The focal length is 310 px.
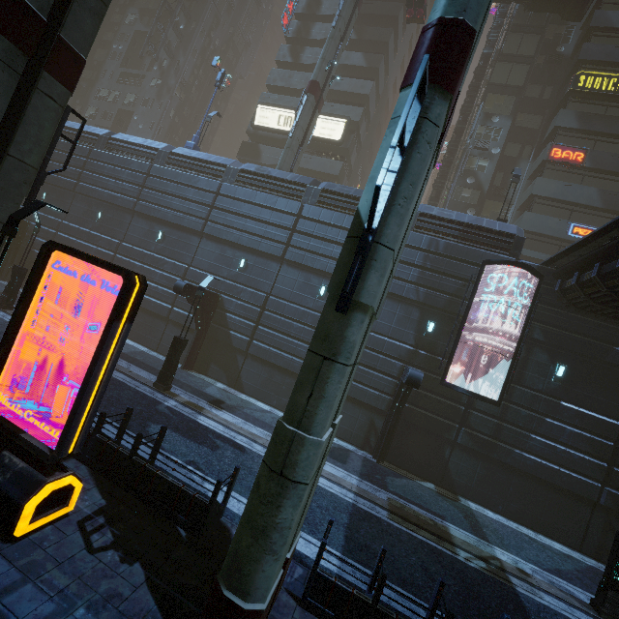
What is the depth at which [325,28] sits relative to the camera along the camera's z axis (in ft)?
111

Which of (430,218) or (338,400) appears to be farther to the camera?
(430,218)

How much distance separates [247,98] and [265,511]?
3720 inches

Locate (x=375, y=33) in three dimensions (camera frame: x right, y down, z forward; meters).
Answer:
(6.91, -28.80, 32.28)

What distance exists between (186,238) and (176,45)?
1555 inches

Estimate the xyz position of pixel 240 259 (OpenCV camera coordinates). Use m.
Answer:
(-4.31, -3.11, 19.30)

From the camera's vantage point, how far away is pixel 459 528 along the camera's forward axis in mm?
11578

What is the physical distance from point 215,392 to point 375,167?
14.8 metres

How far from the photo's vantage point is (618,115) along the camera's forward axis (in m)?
24.3

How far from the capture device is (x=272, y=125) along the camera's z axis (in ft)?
110

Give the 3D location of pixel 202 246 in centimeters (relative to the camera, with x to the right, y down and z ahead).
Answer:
(-701, -416, 2031)

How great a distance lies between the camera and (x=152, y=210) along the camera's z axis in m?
21.4

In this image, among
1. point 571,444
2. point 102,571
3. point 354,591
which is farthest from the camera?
point 571,444

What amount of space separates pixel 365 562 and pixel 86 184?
29.0m

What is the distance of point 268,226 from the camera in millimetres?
19109

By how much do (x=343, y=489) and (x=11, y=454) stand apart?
9.57 meters

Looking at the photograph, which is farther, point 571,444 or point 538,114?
point 538,114

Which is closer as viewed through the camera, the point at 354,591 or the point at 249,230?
the point at 354,591

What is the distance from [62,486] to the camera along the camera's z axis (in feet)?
18.5

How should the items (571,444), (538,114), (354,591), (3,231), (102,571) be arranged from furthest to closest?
(538,114) → (571,444) → (3,231) → (354,591) → (102,571)

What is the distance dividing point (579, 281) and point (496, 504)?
10.7m

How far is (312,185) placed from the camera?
19594 mm

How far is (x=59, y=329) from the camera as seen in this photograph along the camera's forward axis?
17.2m
